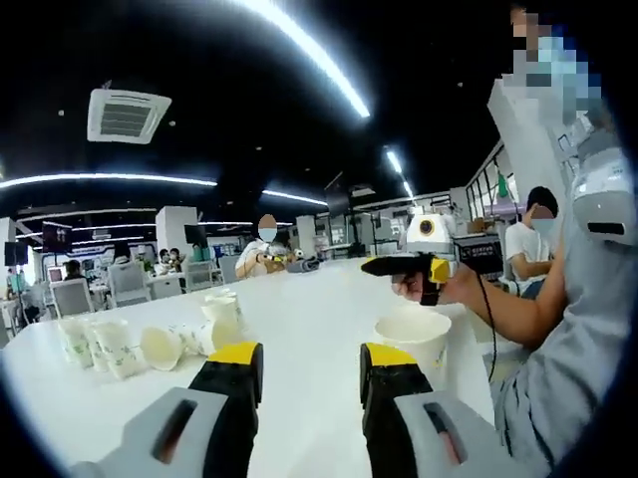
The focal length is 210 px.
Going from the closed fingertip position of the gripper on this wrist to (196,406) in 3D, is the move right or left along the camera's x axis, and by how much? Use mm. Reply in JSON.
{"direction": "left", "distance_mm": 38}

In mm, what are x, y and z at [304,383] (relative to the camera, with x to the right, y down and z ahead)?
(-15, 165, 224)

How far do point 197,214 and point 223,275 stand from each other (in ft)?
14.731

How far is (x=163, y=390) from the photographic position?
0.175 m

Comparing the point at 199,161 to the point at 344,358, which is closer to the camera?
the point at 344,358

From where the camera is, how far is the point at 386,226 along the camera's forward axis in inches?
199.52

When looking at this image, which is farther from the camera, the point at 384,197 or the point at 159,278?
the point at 384,197

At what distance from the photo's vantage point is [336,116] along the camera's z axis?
8.616ft

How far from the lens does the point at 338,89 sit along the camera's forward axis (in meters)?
2.013

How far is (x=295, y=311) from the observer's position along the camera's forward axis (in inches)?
21.37

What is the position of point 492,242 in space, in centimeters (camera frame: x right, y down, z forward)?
(243.4, -11.2, 215.4)

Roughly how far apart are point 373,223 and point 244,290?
4.526 meters

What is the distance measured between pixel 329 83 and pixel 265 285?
2333mm

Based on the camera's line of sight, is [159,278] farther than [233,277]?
Yes

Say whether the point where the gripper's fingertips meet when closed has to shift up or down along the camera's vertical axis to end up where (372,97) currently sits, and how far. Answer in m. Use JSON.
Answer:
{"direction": "up", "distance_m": 2.071}

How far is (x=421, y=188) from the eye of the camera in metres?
5.271

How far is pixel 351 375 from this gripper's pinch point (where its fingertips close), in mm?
158

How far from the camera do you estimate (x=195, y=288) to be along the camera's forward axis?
258.7cm

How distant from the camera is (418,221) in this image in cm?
31.4

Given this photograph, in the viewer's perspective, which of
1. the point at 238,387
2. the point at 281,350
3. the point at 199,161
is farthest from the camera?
the point at 199,161

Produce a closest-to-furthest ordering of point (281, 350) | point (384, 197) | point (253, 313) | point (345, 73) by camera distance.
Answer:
point (281, 350) < point (253, 313) < point (345, 73) < point (384, 197)

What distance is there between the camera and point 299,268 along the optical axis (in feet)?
4.286

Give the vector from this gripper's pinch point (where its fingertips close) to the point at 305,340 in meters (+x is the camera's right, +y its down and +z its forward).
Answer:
(-0.017, 0.111, 0.234)

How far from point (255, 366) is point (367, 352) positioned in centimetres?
5.6

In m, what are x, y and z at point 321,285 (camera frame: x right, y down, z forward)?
(0.021, 0.143, 0.862)

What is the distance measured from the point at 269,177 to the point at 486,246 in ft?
14.639

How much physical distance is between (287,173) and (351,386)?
4.782 m
